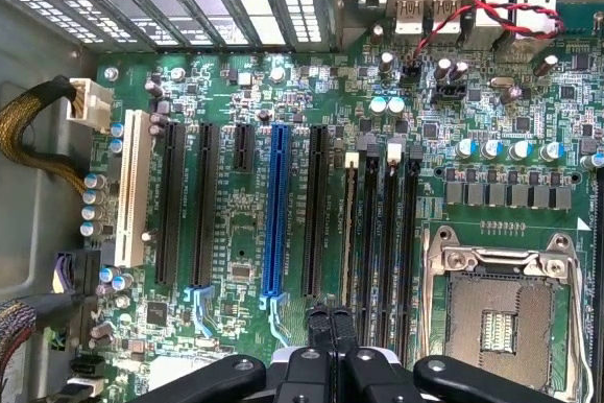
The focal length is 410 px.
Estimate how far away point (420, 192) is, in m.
0.21
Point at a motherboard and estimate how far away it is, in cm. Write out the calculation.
Position in the image: (419, 195)
Edge pixels: (86, 207), (596, 206)
Span in the image = sqrt((596 - 86)^2 + (207 - 206)^2) = 510 px
Physical span ≈ 27.0 cm
Depth = focal length * physical span / span in the image = 410 * 27.0 / 510 = 21.7 cm
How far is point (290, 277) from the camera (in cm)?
22.3
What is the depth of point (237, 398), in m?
0.10
